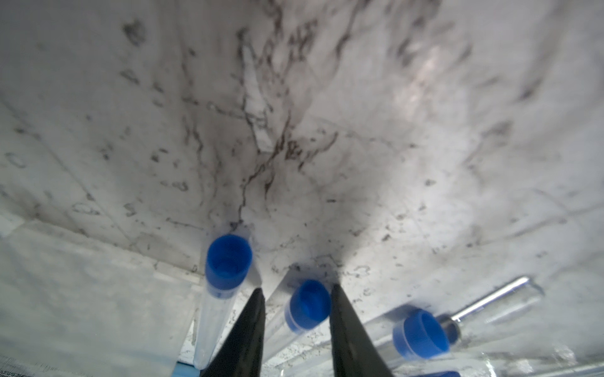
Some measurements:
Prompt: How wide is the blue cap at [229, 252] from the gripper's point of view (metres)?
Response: 0.014 metres

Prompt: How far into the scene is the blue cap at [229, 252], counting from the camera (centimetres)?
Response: 7.3 centimetres

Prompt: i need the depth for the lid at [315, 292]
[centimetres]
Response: 8.8 centimetres

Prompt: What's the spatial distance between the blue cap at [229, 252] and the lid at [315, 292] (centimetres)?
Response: 4.1 centimetres

